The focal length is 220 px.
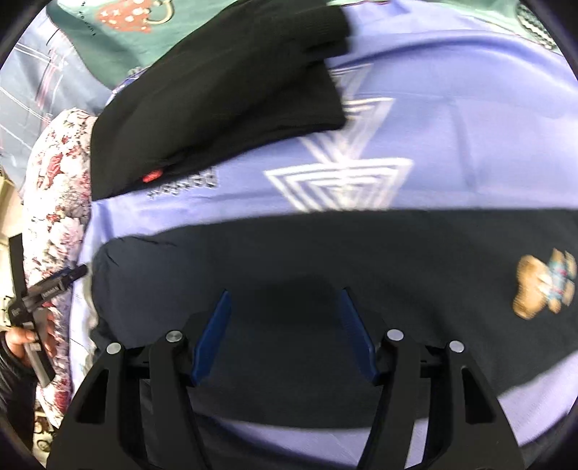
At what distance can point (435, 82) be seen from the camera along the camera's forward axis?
140 mm

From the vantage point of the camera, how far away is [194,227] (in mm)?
207

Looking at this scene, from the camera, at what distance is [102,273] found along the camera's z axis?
249 millimetres

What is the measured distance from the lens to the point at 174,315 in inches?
7.13

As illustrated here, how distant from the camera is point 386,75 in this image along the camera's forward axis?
6.30 inches

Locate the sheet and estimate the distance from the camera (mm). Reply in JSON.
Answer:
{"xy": [452, 127], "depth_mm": 133}

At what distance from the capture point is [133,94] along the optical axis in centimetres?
17.1

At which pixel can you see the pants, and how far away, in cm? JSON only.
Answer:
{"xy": [325, 253], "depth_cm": 15.9}

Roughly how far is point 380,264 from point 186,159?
17.1 cm

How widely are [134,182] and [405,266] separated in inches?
9.55

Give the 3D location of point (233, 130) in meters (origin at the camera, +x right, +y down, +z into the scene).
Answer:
(-0.039, -0.079, 0.150)

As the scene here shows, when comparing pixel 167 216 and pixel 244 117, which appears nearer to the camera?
pixel 244 117

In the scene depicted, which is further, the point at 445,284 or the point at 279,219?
the point at 279,219

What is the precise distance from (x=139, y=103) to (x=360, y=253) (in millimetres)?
261

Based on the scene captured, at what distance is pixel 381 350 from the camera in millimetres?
68

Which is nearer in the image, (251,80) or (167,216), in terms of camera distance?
(251,80)

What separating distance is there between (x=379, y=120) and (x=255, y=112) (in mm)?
103

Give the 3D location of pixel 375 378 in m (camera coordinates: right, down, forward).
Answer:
(0.030, 0.048, 0.060)

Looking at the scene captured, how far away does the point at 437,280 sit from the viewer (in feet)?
0.40
